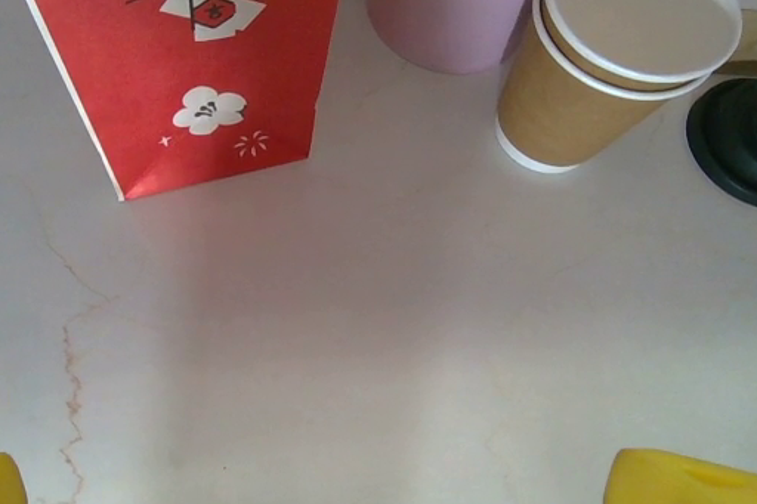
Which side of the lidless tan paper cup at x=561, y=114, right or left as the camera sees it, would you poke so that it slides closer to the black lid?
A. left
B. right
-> A
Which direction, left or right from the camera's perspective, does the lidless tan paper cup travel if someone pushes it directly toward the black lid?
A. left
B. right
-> B
